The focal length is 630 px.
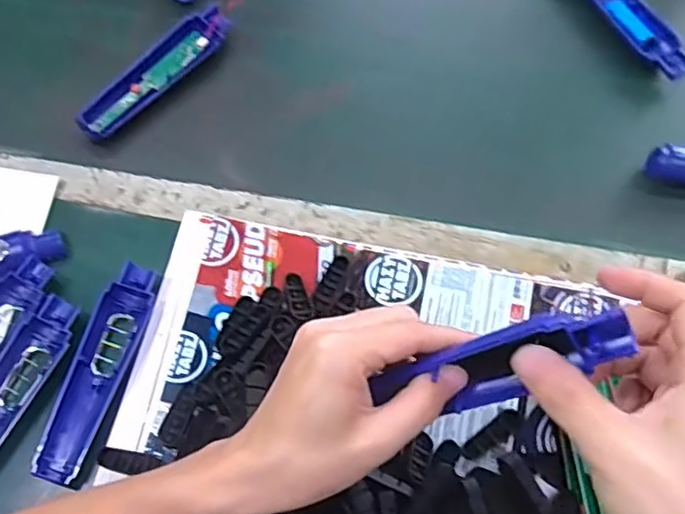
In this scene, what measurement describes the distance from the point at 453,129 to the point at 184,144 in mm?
244

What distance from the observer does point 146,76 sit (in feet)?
1.93

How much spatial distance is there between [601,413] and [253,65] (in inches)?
17.76

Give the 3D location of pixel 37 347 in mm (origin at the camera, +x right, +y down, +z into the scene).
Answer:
(-234, 70, 461)

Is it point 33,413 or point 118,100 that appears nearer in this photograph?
point 33,413

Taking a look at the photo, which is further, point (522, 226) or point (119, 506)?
point (522, 226)

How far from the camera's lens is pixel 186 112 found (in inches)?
23.27

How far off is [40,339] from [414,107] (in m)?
0.38

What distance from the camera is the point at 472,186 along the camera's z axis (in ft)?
1.92

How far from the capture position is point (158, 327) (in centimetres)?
47.6

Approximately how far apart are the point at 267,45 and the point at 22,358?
35.5 centimetres

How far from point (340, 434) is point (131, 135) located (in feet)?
1.30

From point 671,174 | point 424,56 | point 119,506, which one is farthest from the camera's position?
point 424,56

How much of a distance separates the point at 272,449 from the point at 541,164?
40.1cm

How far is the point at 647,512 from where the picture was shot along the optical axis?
260 millimetres

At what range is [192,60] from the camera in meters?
0.60

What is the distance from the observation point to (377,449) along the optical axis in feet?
0.98

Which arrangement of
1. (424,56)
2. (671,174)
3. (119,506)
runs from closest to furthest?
(119,506), (671,174), (424,56)

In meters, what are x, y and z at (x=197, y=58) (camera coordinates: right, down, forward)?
(-0.136, -0.178, 0.605)

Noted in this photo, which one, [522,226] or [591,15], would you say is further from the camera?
[591,15]

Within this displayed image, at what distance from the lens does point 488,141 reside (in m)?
0.60

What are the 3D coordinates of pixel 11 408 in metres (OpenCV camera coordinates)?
(-0.246, 0.112, 0.440)

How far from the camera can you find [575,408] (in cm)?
28.7
